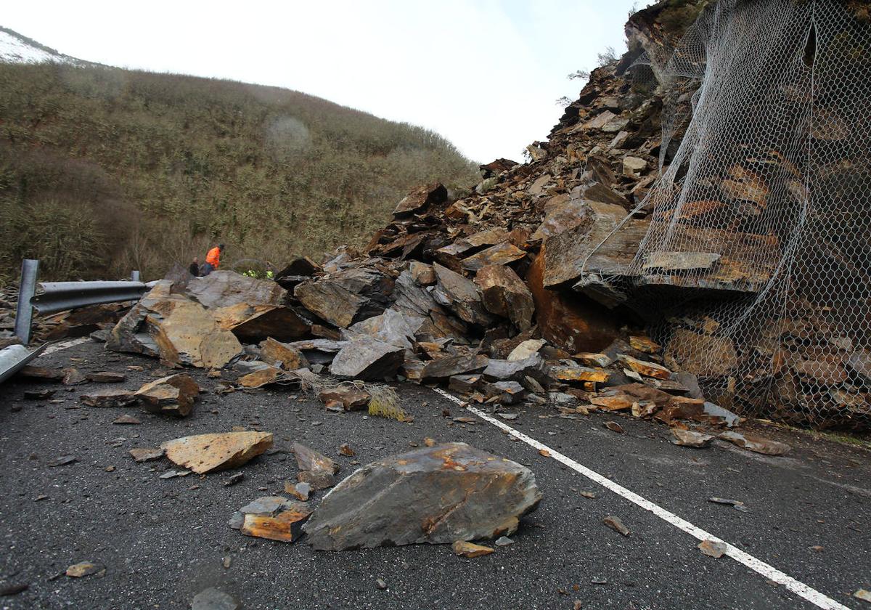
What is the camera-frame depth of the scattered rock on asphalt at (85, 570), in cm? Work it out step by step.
Opposite edges: (65, 575), (99, 566)
Physical size across the line of sight ≈ 13.0 cm
Size in pixels = sqrt((99 - 65)^2 + (575 - 566)^2) = 35 px
Focal length ≈ 420 px
Distance from the camera = focal length * physical size / size in pixels = 420 * 13.0 / 35 = 156.0 cm
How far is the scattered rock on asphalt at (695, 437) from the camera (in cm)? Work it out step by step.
Opposite edges: (670, 432), (713, 439)
Physical size across the line of sight ≈ 37.3 cm
Size in pixels = sqrt((713 - 670)^2 + (439 - 432)^2) = 44 px
Distance from the camera = focal length * physical size / size in pixels = 420 * 37.3 / 44 = 356.0 cm
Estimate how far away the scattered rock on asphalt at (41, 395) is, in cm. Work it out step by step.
Opposite edges: (23, 396), (54, 393)
Physical size across the line of sight ≈ 24.2 cm
Size in pixels = sqrt((54 - 23)^2 + (396 - 393)^2) = 31 px
Distance from the camera = focal length * physical size / size in pixels = 420 * 24.2 / 31 = 327.9 cm
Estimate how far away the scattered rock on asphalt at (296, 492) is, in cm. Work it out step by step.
Opposite edges: (284, 490), (312, 490)
Physical size across the line of sight ≈ 15.5 cm
Size in pixels = 312 - 284 = 28 px
Distance from the camera = focal length * physical size / size in pixels = 420 * 15.5 / 28 = 232.5 cm
